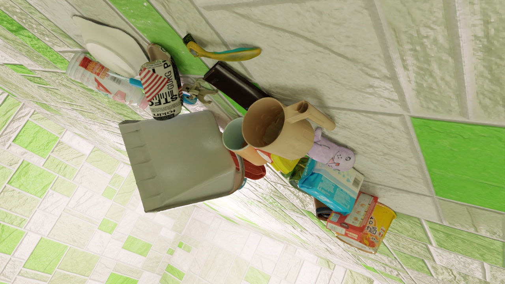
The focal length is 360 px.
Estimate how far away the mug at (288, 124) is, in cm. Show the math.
Opposite edges: (241, 127), (335, 127)
Actual size ≈ 15.4 cm
Apparent size = 335 - 241 = 94 px
Depth = focal length × actual size / apparent size = 360 × 15.4 / 94 = 59.0 cm
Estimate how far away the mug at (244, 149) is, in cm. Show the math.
Opposite edges: (232, 120), (258, 165)
Actual size ≈ 11.7 cm
Apparent size = √((258 - 232)² + (165 - 120)²) = 52 px
Depth = focal length × actual size / apparent size = 360 × 11.7 / 52 = 81.0 cm
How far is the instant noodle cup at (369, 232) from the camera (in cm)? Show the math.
Opposite edges: (379, 202), (355, 247)
Actual size ≈ 13.3 cm
Apparent size = √((379 - 355)² + (247 - 202)²) = 51 px
Depth = focal length × actual size / apparent size = 360 × 13.3 / 51 = 93.9 cm
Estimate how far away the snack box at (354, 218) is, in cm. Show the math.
Opposite edges: (360, 191), (341, 235)
Actual size ≈ 10.6 cm
Apparent size = √((360 - 341)² + (235 - 191)²) = 48 px
Depth = focal length × actual size / apparent size = 360 × 10.6 / 48 = 79.5 cm
